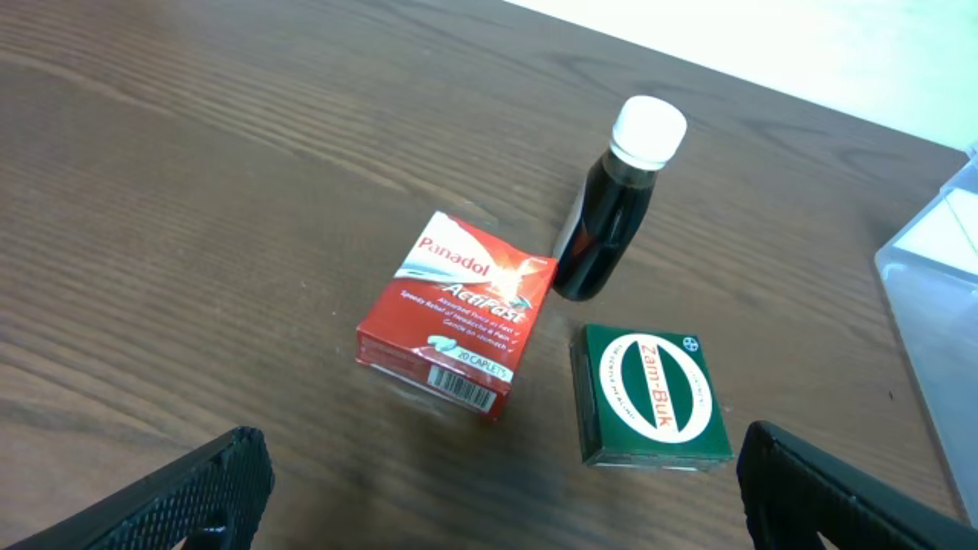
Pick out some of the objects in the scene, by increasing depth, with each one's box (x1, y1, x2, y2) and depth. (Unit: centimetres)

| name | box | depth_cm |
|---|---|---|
| black bottle white cap | [610, 96, 688, 171] | 21.9 |
| green Zam-Buk box | [572, 325, 734, 469] | 22.6 |
| red Panadol box | [358, 212, 556, 419] | 22.6 |
| clear plastic container | [876, 147, 978, 526] | 36.5 |

